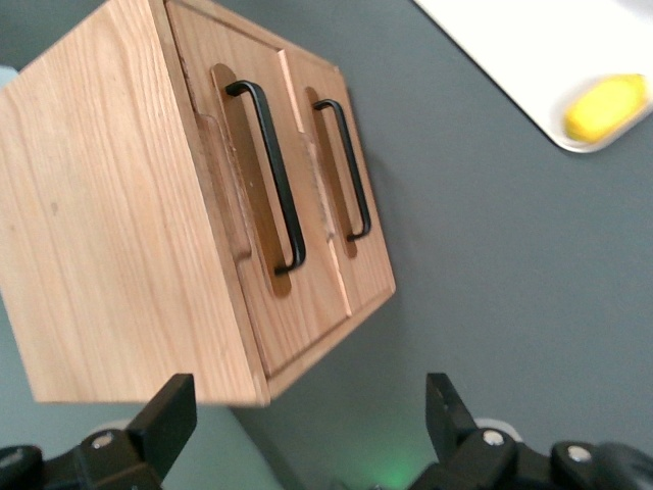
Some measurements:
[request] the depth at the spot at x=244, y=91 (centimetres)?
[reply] 33.1 cm or so.
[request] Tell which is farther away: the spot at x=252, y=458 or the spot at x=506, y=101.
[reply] The spot at x=252, y=458 is farther.
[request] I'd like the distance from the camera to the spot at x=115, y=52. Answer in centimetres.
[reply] About 30.3 cm from the camera.
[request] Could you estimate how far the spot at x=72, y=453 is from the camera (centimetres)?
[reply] I'd estimate 9.6 cm.
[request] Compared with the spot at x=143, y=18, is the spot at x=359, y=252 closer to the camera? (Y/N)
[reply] N.
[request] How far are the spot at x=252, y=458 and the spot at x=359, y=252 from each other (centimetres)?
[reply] Roughly 57.7 cm.
